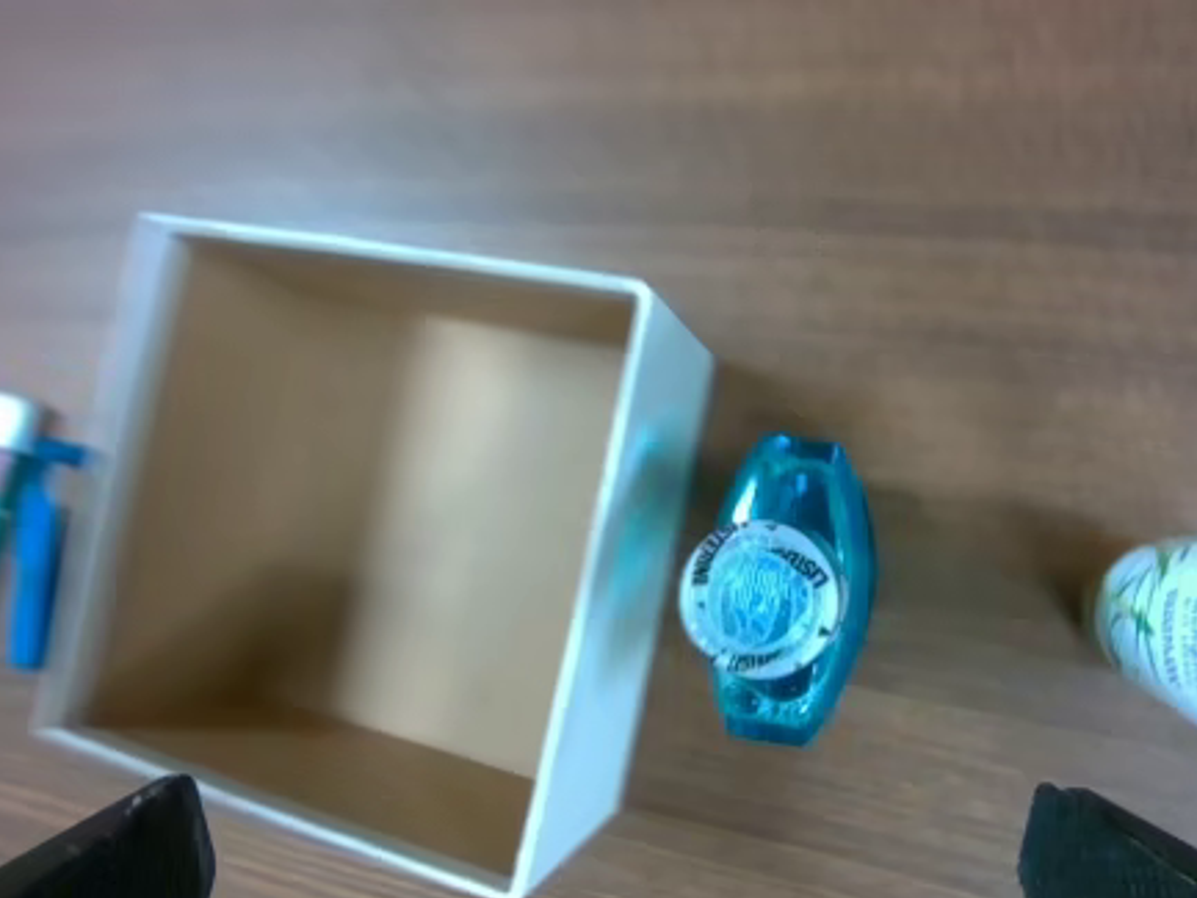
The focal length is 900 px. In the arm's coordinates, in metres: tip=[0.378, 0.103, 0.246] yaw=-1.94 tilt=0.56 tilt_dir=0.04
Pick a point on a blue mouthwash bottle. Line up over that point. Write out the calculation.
Blue mouthwash bottle: pixel (778, 570)
Going straight down, the gripper lands at: (765, 684)
Error right in the image ≈ 0.007 m
Error up in the image ≈ 0.027 m
Image right, in the arm's axes = (cos(yaw), sin(yaw)) = (cos(-1.94), sin(-1.94)) = (-0.361, -0.933)
Image up, in the arm's axes = (-sin(yaw), cos(yaw)) = (0.933, -0.361)
Move = error right × image right + error up × image up = 0.007 × (-0.361, -0.933) + 0.027 × (0.933, -0.361) = (0.023, -0.016) m
New position = tip + move = (0.378, 0.103) + (0.023, -0.016) = (0.401, 0.087) m
Length of the move = √(0.023² + (-0.016)²) = 0.028 m
Lined up to begin with (within 0.02 m)? 0.028 ≥ 0.02, so no
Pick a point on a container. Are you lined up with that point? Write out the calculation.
Container: pixel (380, 515)
Going straight down, the gripper lands at: (765, 684)
Error right in the image ≈ -0.183 m
Error up in the image ≈ 0.051 m
Image right, in the arm's axes = (cos(yaw), sin(yaw)) = (cos(-1.94), sin(-1.94)) = (-0.361, -0.933)
Image up, in the arm's axes = (-sin(yaw), cos(yaw)) = (0.933, -0.361)
Move = error right × image right + error up × image up = -0.183 × (-0.361, -0.933) + 0.051 × (0.933, -0.361) = (0.114, 0.152) m
New position = tip + move = (0.378, 0.103) + (0.114, 0.152) = (0.492, 0.255) m
Length of the move = √(0.114² + 0.152²) = 0.190 m
Lined up (within 0.02 m)? 0.190 ≥ 0.02, so no
